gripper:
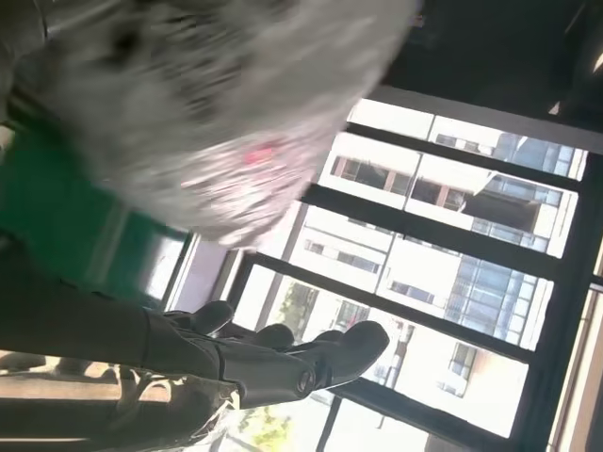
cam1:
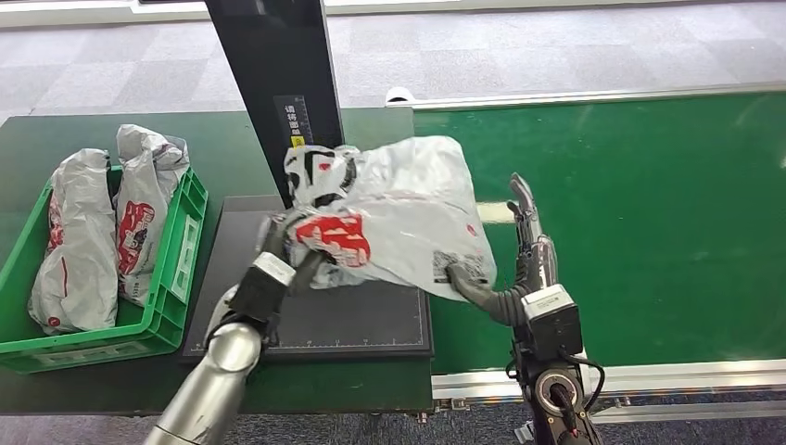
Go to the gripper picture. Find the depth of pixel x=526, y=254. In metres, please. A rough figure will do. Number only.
1.9

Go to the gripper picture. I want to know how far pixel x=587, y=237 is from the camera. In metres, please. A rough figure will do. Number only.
1.8

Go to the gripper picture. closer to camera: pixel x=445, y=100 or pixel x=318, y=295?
pixel x=445, y=100

